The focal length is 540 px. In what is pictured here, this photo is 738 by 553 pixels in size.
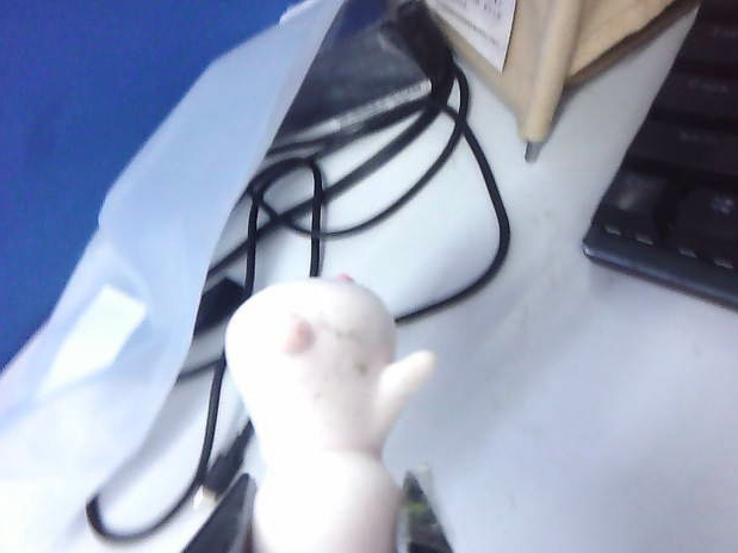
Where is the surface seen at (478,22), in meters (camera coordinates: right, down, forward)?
(0.046, -0.107, 0.227)

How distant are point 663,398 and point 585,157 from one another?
0.099 metres

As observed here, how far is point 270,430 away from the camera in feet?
0.307

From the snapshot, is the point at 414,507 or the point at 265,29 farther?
the point at 265,29

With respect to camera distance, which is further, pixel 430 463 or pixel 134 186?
pixel 134 186

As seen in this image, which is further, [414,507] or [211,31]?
[211,31]

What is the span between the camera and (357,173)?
268 mm

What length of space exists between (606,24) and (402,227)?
0.111m

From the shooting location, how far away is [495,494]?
18.1 cm

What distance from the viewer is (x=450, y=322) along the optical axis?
0.706 feet

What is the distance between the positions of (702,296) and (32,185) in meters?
0.315

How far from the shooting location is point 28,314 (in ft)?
1.083

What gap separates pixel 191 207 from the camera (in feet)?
0.770

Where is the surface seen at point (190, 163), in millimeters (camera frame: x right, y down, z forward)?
(-82, -52, 251)

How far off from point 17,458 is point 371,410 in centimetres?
20.0

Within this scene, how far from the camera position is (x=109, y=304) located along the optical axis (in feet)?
0.877

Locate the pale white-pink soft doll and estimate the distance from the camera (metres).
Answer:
[323, 408], 0.093 metres

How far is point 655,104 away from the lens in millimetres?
180
